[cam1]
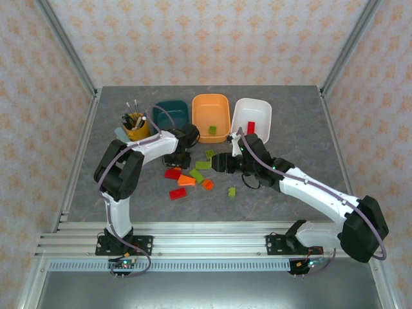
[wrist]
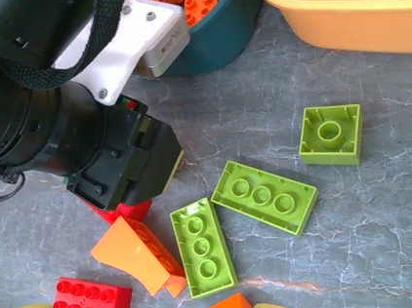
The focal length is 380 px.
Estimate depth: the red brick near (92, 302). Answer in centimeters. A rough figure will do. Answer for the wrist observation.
Approx. 29 centimeters

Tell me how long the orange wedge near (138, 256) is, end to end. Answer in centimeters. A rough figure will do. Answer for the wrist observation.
Approx. 7 centimeters

